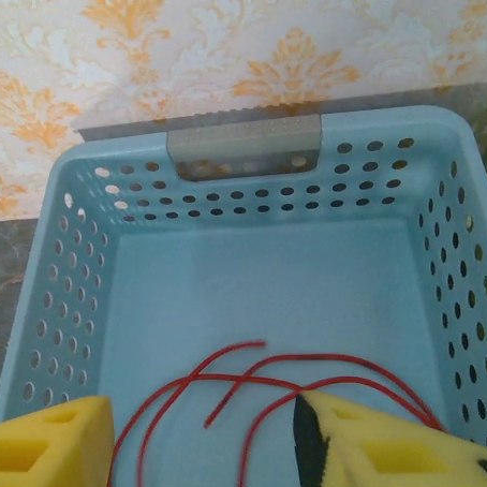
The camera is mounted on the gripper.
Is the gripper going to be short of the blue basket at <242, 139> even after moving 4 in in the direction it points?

Yes

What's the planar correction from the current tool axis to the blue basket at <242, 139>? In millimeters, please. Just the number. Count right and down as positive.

[+22, -32]

